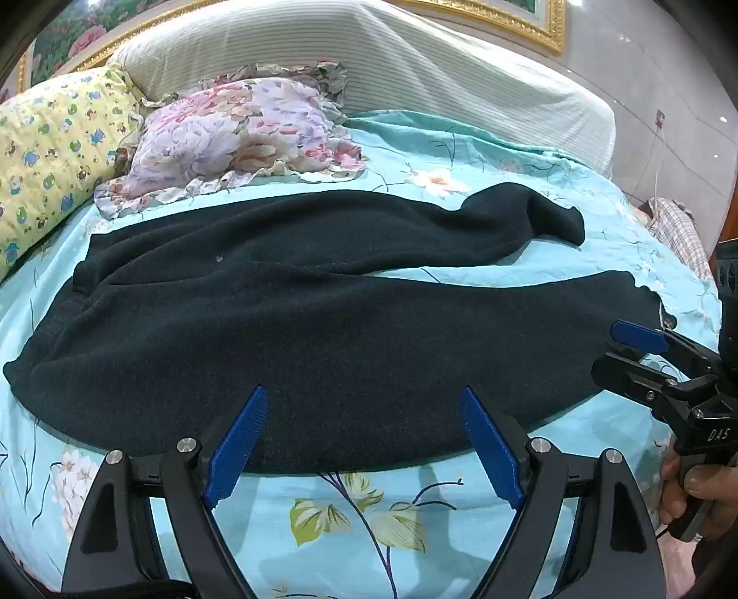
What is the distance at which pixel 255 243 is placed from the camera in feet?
0.780

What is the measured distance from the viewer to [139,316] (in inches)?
6.52

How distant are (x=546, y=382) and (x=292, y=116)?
0.497 m

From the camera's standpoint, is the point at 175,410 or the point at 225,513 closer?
the point at 225,513

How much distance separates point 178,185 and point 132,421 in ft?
1.306

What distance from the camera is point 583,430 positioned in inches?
5.28

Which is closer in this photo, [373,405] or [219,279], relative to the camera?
[373,405]

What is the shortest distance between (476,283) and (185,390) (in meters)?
0.236

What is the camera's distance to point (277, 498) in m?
0.112

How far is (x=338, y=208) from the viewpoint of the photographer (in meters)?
0.287

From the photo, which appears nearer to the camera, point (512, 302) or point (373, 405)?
point (373, 405)

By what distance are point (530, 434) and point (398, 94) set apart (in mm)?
618

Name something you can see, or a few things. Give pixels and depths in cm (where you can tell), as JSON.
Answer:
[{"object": "pink-and-lilac floral frilled pillow", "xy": [230, 134], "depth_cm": 35.3}, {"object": "pale striped cover", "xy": [415, 60]}, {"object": "yellow cartoon-print pillow", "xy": [50, 152]}, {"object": "turquoise floral sheet", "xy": [378, 515], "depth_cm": 11.0}, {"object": "turquoise floral bedsheet", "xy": [485, 152], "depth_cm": 49.9}]

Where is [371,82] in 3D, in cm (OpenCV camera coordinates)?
(1.8, -46.1, 43.9)

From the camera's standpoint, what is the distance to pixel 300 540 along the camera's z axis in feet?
0.321

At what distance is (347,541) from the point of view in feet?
0.327

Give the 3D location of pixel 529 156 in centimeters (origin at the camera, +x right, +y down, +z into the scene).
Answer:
(38.1, -35.0, 49.6)

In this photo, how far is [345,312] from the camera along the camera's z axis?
18.9 cm
